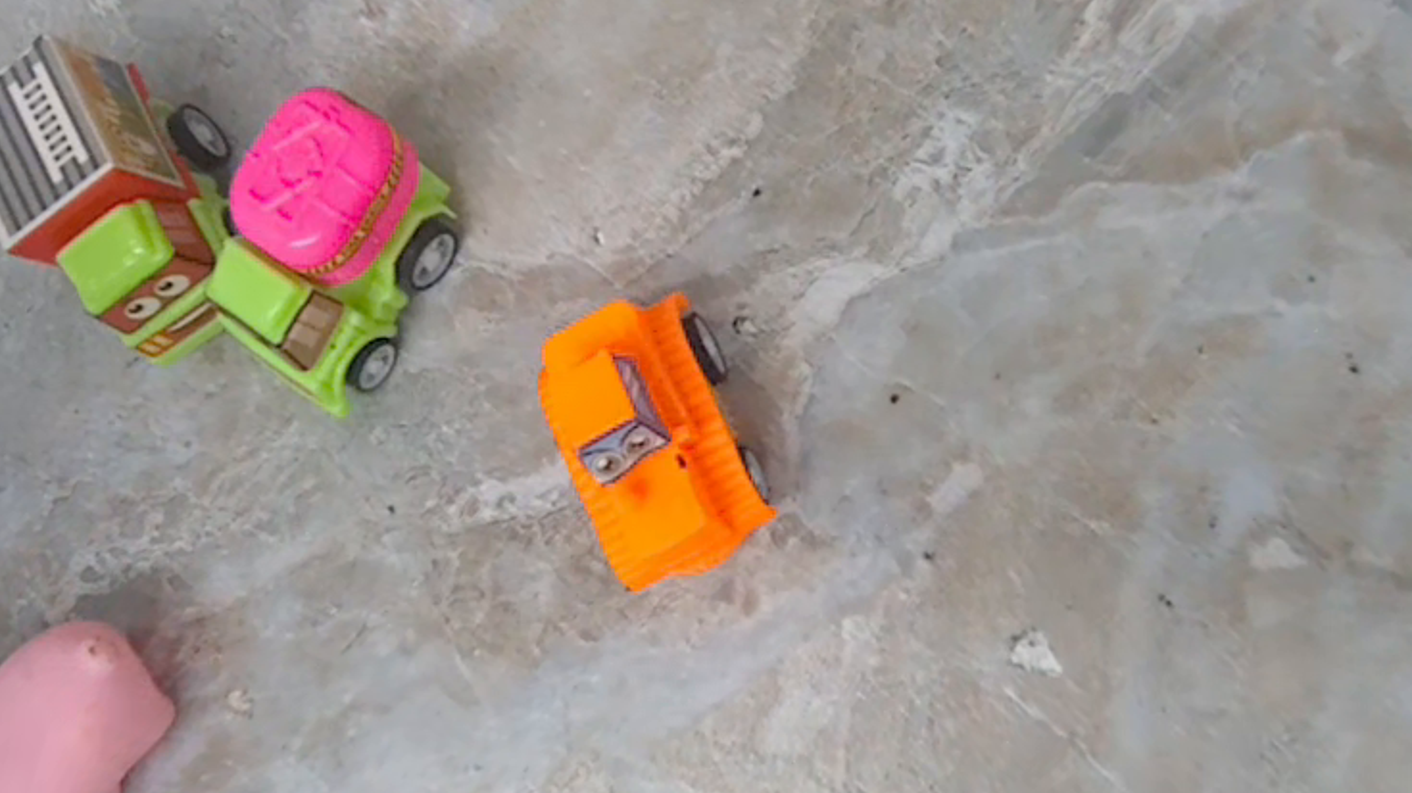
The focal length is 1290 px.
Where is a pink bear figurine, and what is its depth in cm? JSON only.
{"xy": [29, 761], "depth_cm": 23.3}
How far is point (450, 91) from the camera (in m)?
0.26
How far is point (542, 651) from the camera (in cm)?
24.0
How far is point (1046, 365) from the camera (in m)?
0.23
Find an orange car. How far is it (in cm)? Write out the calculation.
Pixel: (631, 369)
Endpoints: (609, 307), (697, 571)
Apparent size = sqrt((697 - 609)^2 + (571 - 307)^2) = 278 px
Real size ≈ 4.4 cm
Depth = focal length * real size / apparent size = 1290 * 4.4 / 278 = 20.4 cm
